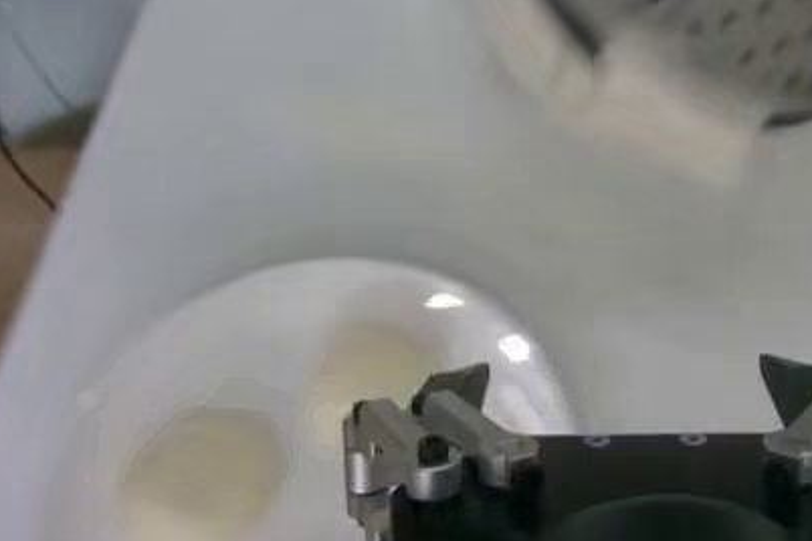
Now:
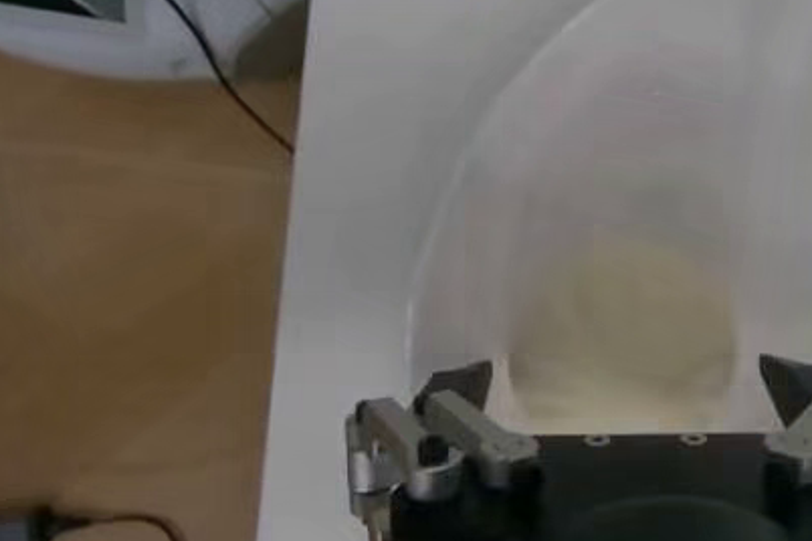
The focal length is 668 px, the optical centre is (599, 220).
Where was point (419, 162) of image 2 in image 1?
[89, 353]
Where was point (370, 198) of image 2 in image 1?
[49, 371]
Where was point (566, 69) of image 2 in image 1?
[192, 318]
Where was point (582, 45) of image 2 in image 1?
[204, 306]
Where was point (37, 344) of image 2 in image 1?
out of view
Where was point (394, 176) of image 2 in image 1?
[70, 359]
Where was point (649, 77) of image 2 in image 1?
[247, 326]
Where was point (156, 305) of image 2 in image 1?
out of view
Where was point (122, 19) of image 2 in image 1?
out of view
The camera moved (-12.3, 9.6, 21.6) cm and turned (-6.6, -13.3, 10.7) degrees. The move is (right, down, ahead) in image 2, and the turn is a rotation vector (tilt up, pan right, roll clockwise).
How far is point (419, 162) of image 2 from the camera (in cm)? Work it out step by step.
In image 1: (89, 353)
Lens distortion: small
With the camera's turn undone = (89, 353) rotated by (6.6, 13.3, -10.7) degrees = (328, 329)
Parallax in y = 329 − 162 = 167 px
Pixels from centre = 329 − 220 = 109 px
Depth = (focal length × move down − pixels from centre × move ahead) ÷ parallax = (668 × 9.6 − 109 × 21.6) ÷ 167 = (6412.8 − 2354.4) ÷ 167 = 4058.4 ÷ 167 = 24.3 cm
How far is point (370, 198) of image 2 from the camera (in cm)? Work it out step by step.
In image 1: (49, 371)
Lens distortion: small
With the camera's turn undone = (49, 371) rotated by (6.6, 13.3, -10.7) degrees = (303, 348)
Parallax in y = 348 − 198 = 150 px
Pixels from centre = 348 − 220 = 128 px
Depth = (focal length × move down − pixels from centre × move ahead) ÷ parallax = (668 × 9.6 − 128 × 21.6) ÷ 150 = (6412.8 − 2764.8) ÷ 150 = 3648 ÷ 150 = 24.3 cm
